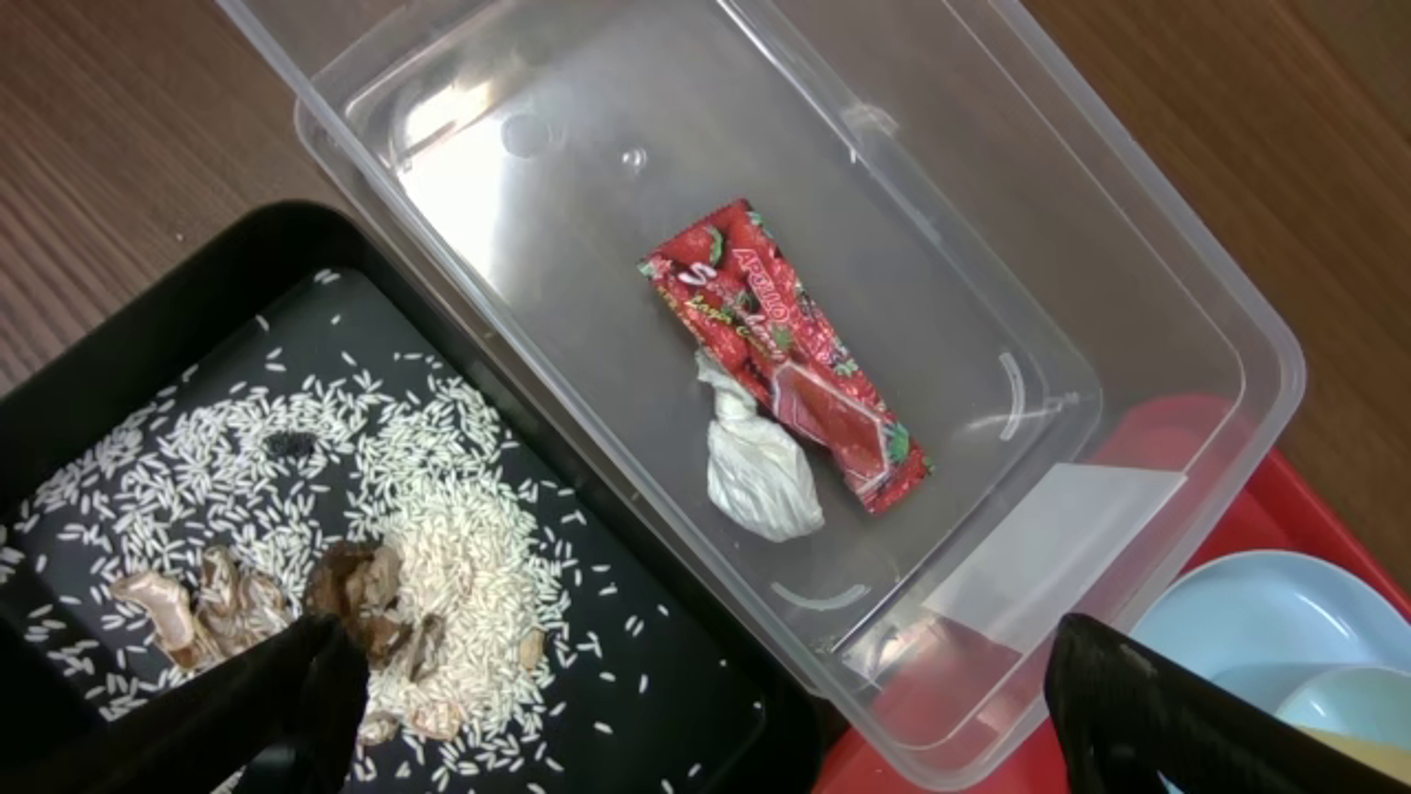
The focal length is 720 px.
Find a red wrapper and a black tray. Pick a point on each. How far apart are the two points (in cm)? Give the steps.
Red wrapper: pixel (722, 274), depth ≈ 28.0 cm
Black tray: pixel (722, 713), depth ≈ 27.7 cm
Gap in the image plane ≈ 17.0 cm
Depth gap = 28.0 - 27.7 = 0.3 cm
Straight-line distance = √(gap in the image plane² + depth gap²) = √(17.0² + 0.3²) = 17.0 cm
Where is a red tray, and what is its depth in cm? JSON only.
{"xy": [1282, 517], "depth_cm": 32.8}
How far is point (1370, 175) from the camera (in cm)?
37.3
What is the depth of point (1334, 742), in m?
0.271
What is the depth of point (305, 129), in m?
0.276
